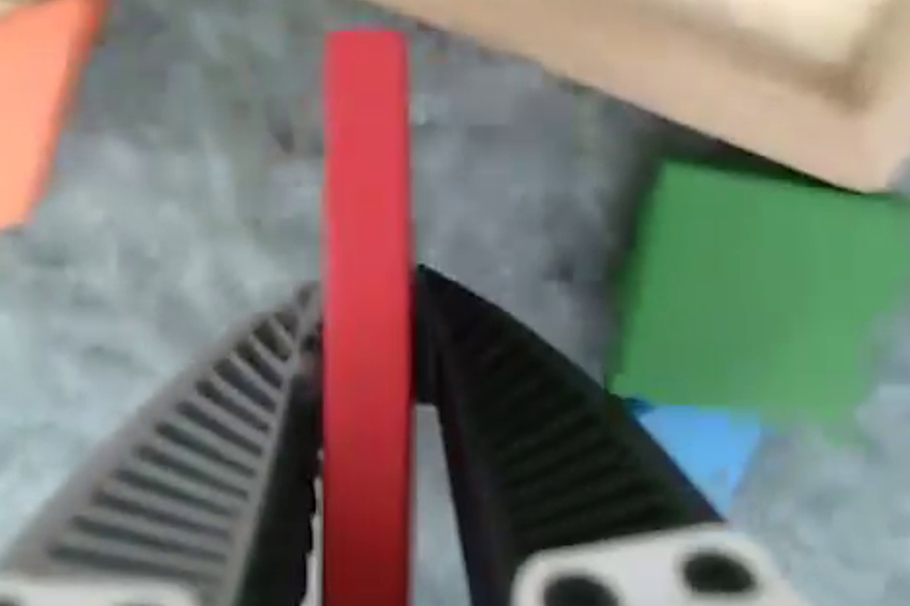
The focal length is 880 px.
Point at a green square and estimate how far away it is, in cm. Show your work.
Position in the image: (762, 285)
Edge pixels: (626, 276), (882, 317)
Apparent span = √((882 − 626)² + (317 − 276)²) = 259 px
Physical span ≈ 3.8 cm
Distance from the camera = focal length × physical span ÷ apparent span = 880 × 3.8 ÷ 259 = 12.9 cm
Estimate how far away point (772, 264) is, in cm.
12.6
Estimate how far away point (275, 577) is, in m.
0.08
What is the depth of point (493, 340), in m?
0.11
